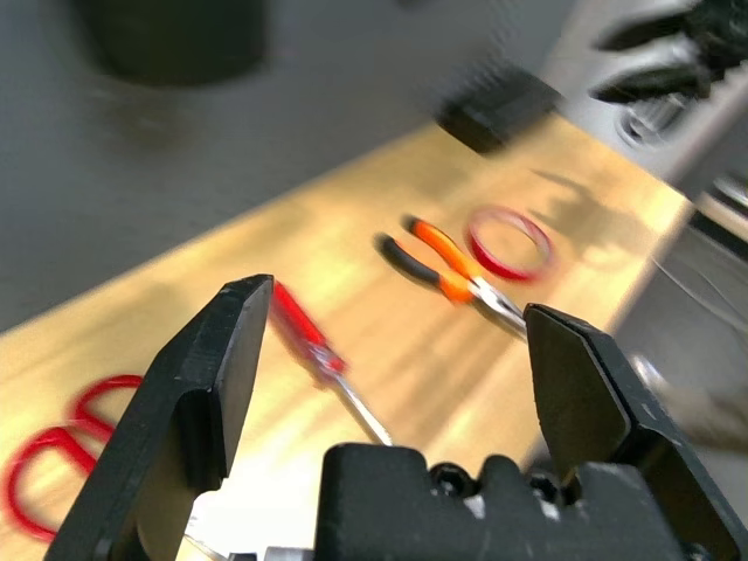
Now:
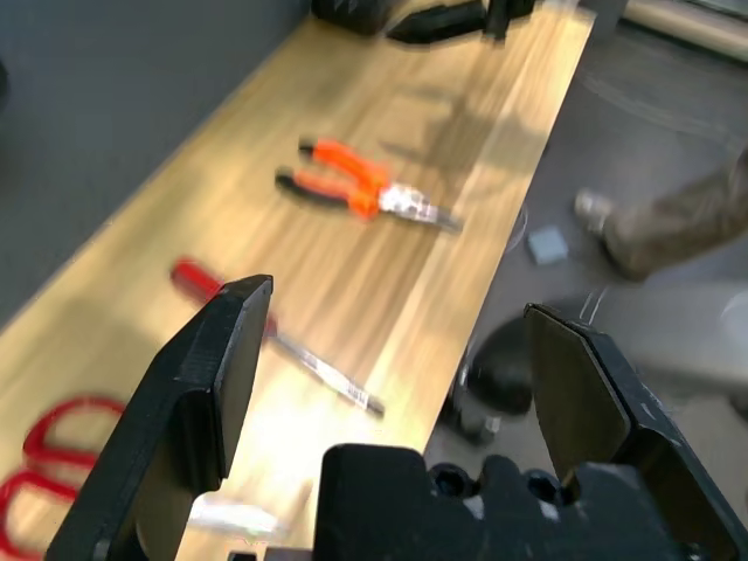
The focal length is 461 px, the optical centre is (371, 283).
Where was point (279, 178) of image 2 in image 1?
[377, 241]
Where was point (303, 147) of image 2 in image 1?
[404, 223]
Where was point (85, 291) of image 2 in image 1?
[173, 283]
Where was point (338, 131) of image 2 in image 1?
[440, 218]
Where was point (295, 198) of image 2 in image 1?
[389, 262]
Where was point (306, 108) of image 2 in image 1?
[418, 189]
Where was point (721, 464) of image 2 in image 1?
out of view
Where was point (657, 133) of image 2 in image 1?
[713, 322]
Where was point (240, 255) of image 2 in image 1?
[325, 296]
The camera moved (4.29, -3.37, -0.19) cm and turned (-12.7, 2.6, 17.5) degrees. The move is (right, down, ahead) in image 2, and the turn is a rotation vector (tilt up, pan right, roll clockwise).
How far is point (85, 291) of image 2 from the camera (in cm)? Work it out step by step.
Same point in image 1: (173, 283)
Lens distortion: small
Without the rotation = (173, 283) rotated by (12.7, -2.6, -17.5) degrees = (140, 245)
Shift in x = 140 - 85 = 55 px
Pixels from centre = 140 - 371 = -231 px
Depth = (focal length × move right - pixels from centre × move ahead) / shift = (461 × 4.29 - (-231) × (-0.19)) / 55 = (1977.69 - 43.89) / 55 = 1933.8 / 55 = 35.2 cm
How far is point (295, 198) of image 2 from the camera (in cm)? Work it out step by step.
Same point in image 1: (389, 262)
Lens distortion: small
Without the rotation = (389, 262) rotated by (12.7, -2.6, -17.5) degrees = (345, 157)
Shift in x = 345 - 295 = 50 px
Pixels from centre = 345 - 371 = -26 px
Depth = (focal length × move right - pixels from centre × move ahead) / shift = (461 × 4.29 - (-26) × (-0.19)) / 50 = (1977.69 - 4.94) / 50 = 1972.75 / 50 = 39.5 cm
